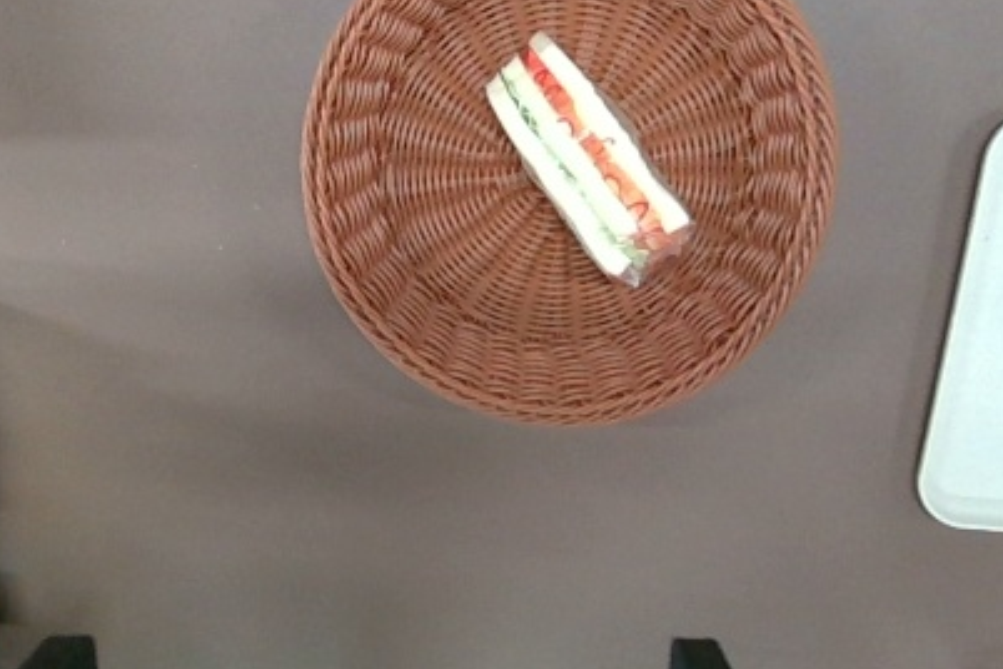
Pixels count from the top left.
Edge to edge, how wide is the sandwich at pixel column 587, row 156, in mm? 51 mm
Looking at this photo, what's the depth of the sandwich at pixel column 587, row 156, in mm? 491 mm
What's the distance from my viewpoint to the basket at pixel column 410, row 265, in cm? 59.6 cm
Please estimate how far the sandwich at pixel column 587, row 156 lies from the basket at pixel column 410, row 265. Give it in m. 0.150 m
